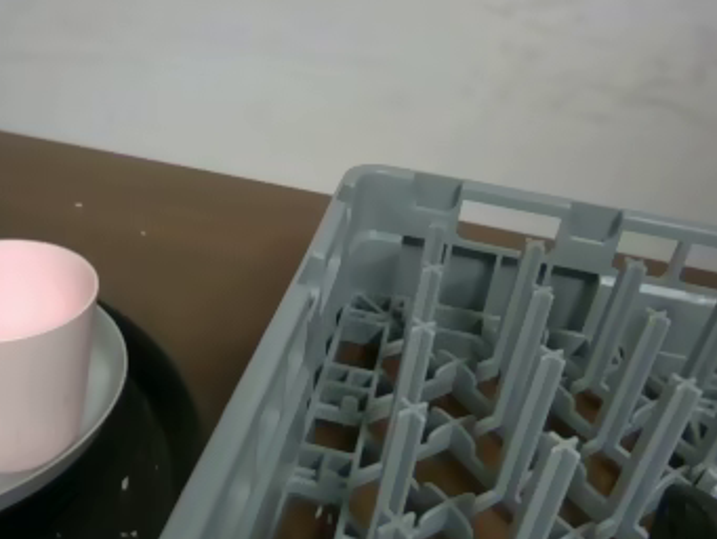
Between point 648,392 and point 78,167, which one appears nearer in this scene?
point 648,392

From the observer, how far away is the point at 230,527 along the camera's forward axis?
0.684 ft

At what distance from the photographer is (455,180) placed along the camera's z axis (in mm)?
423

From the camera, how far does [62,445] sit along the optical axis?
295 millimetres

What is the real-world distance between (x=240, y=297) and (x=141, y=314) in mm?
69

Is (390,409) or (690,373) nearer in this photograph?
(390,409)

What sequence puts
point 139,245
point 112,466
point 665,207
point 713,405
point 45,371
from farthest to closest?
point 665,207
point 139,245
point 713,405
point 112,466
point 45,371

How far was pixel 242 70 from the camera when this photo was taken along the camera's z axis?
1.970ft

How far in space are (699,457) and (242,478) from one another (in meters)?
0.258

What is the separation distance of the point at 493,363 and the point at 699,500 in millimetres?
323

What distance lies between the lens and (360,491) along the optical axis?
0.306 metres

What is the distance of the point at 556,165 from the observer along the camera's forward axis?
592mm

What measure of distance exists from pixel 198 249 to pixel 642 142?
36.9 cm

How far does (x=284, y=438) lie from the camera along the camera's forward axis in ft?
0.890

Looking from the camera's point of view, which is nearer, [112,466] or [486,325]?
[112,466]

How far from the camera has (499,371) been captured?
411mm

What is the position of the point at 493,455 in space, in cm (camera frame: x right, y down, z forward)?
(6.8, 9.5, 35.3)

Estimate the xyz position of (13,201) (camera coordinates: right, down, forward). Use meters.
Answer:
(-0.284, -0.056, 0.540)

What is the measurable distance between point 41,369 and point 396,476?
14.7 centimetres

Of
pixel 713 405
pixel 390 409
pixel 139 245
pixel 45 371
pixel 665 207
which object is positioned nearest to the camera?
pixel 45 371

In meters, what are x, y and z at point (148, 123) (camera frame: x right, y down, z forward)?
(-0.201, -0.140, 0.638)

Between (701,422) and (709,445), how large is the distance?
0.132ft

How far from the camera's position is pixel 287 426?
0.898 ft
